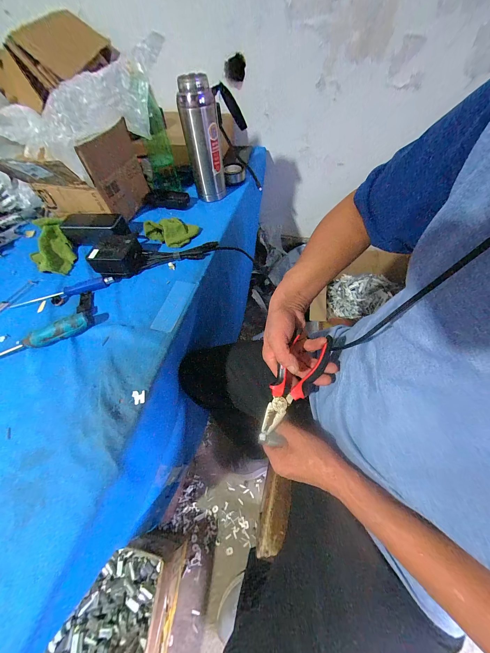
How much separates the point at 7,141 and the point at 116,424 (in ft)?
2.466

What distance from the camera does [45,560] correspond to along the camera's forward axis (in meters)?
0.233

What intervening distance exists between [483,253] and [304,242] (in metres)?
0.895

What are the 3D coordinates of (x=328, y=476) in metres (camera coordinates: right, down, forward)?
(0.103, 0.184, 0.278)

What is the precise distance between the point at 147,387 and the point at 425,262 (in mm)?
375

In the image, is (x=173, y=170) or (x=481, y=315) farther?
(x=173, y=170)

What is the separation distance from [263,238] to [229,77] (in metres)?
0.457

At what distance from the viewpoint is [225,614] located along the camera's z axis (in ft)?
1.967

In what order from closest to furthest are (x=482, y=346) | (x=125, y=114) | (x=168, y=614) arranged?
(x=482, y=346) → (x=125, y=114) → (x=168, y=614)

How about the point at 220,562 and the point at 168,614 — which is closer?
the point at 168,614

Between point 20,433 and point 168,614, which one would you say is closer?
point 20,433

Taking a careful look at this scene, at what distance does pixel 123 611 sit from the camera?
59.8cm

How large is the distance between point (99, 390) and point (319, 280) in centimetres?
37.3

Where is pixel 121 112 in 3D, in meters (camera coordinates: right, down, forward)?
(-0.240, -0.418, 0.441)

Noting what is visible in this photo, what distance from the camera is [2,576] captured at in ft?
0.764

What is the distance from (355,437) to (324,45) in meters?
0.919

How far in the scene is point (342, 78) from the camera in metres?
0.589

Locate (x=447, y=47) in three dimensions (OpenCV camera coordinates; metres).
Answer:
(0.467, -0.643, 0.522)

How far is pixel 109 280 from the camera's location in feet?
1.448

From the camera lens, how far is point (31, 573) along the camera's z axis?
0.230 meters

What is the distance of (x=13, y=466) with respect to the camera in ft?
0.936

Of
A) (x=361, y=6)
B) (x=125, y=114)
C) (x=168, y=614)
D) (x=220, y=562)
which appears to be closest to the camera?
(x=125, y=114)

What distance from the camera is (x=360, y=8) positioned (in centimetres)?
50.4
